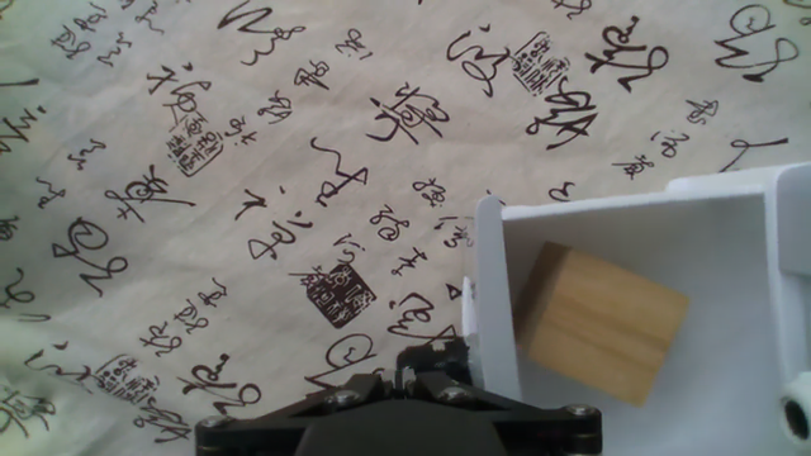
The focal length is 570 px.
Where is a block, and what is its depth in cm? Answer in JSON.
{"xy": [598, 317], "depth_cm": 27.4}
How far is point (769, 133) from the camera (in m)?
0.338
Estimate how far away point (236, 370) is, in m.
0.329
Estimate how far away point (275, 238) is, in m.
0.330
